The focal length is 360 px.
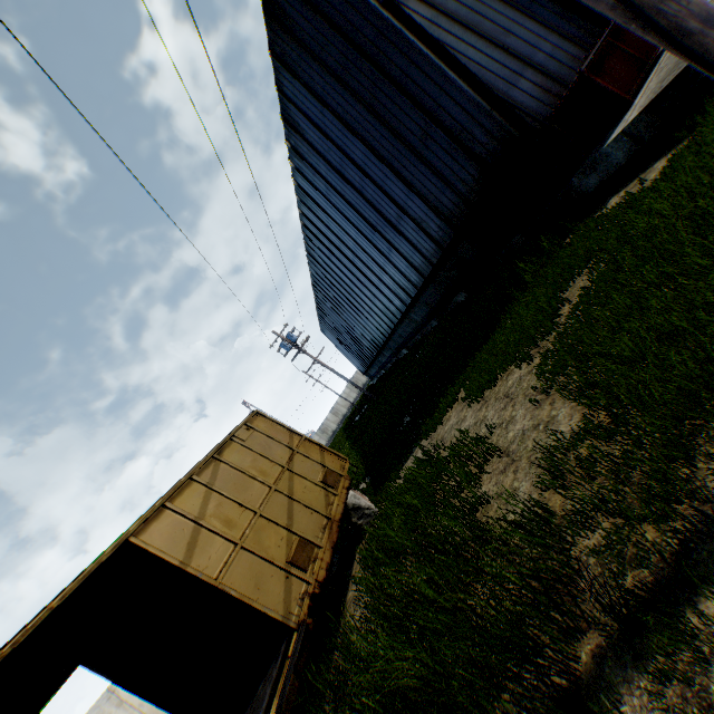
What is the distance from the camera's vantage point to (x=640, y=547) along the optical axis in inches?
93.7

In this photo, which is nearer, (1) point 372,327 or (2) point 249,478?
(2) point 249,478

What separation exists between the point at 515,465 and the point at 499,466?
394 millimetres

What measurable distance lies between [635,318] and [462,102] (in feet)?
24.9

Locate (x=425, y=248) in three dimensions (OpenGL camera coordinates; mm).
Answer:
(2853, 4523, -14844)

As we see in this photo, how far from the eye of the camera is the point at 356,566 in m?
8.10

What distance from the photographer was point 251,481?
8.05m

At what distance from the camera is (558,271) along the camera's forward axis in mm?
6871

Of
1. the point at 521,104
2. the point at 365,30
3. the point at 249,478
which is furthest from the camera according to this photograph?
the point at 365,30

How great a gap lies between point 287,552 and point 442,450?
3.65 m

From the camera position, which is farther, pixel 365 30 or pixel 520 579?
pixel 365 30

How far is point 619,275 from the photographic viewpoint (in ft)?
15.4

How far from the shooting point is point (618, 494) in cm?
274

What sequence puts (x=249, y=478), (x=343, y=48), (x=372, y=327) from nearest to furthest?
(x=249, y=478)
(x=343, y=48)
(x=372, y=327)

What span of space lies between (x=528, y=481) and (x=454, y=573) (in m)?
1.30

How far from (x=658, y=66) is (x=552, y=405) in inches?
291

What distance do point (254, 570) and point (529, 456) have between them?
4986 mm

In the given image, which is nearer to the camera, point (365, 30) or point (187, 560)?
point (187, 560)

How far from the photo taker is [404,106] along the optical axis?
10203 mm

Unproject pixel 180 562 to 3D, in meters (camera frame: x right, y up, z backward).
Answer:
(-2.82, -3.29, -5.70)

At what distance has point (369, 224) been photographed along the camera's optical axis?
17.0m

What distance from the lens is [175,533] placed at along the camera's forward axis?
614 cm

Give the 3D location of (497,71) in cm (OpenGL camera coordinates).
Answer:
(347, 707, -885)
